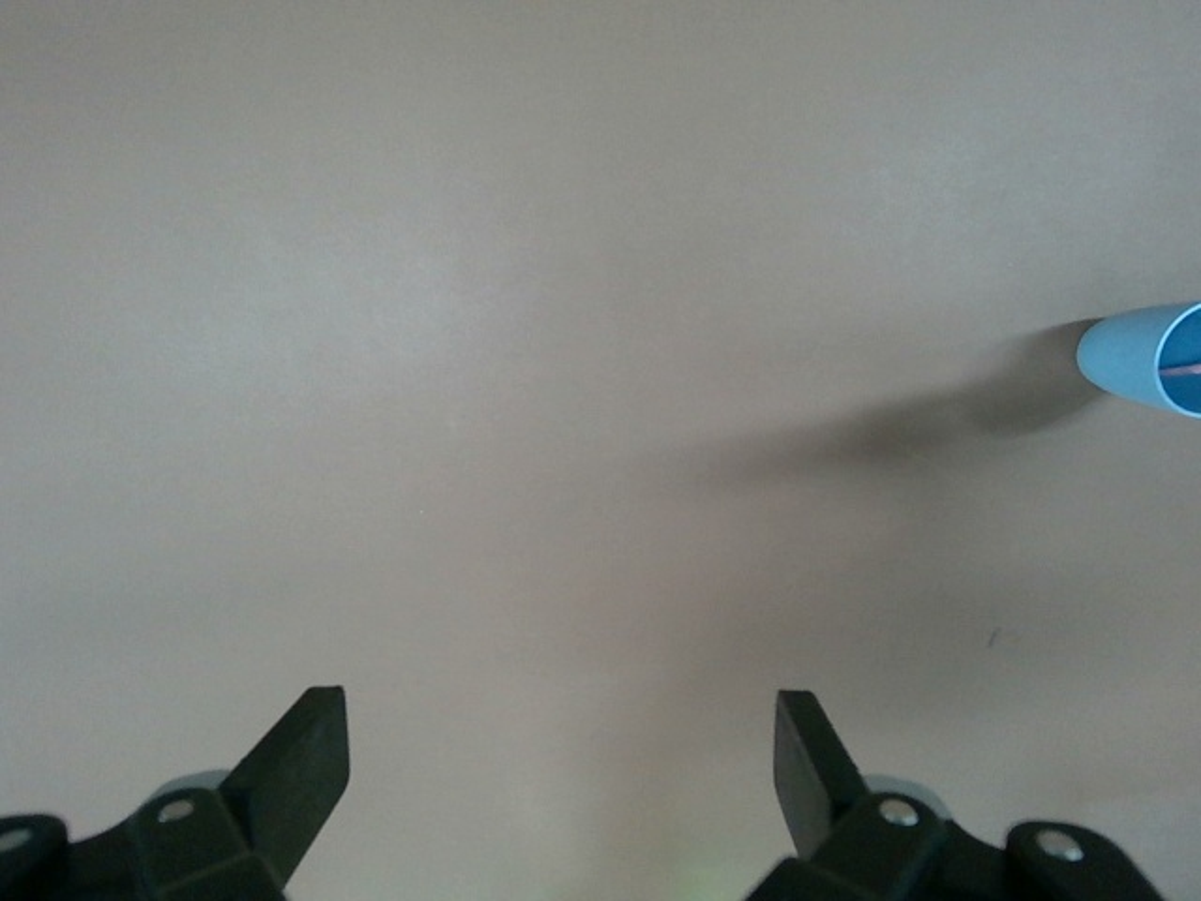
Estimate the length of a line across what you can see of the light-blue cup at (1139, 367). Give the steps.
Physical size ~ 6.7 cm
Edge pixels: (1139, 310), (1139, 400)
Size in the image = 400 - 310 = 90 px
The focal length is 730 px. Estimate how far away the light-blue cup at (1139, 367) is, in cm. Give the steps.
Depth = focal length * physical size / size in the image = 730 * 6.7 / 90 = 54.3 cm
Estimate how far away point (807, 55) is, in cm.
53.7
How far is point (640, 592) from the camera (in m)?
0.62
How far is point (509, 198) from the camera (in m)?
0.56
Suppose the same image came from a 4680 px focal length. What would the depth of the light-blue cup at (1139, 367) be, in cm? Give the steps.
Depth = focal length * physical size / size in the image = 4680 * 6.7 / 90 = 348.4 cm
